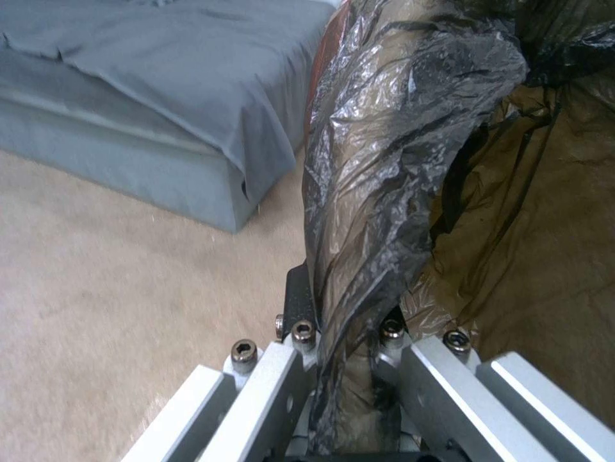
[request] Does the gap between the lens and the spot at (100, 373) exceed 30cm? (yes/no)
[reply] Yes.
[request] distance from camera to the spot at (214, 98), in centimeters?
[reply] About 62.0cm.
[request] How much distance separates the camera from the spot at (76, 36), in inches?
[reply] 29.3in, roughly.
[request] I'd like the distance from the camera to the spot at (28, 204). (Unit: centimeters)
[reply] Roughly 83.4cm.
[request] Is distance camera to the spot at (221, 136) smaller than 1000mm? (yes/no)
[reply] Yes.
